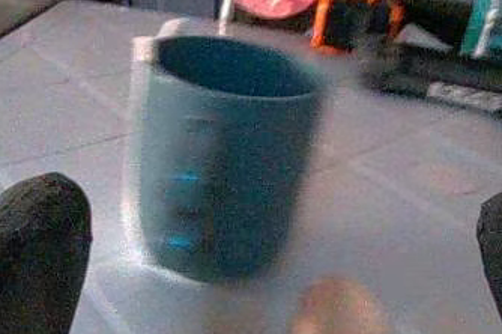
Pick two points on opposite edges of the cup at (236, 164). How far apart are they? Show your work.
Real size: about 6.7 cm
Endpoints: (133, 138), (299, 180)
Size in pixels = sqrt((299 - 133)^2 + (180 - 138)^2) = 171 px
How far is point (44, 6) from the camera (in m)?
0.66
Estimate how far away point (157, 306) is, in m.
0.24
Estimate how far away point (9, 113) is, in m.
0.39
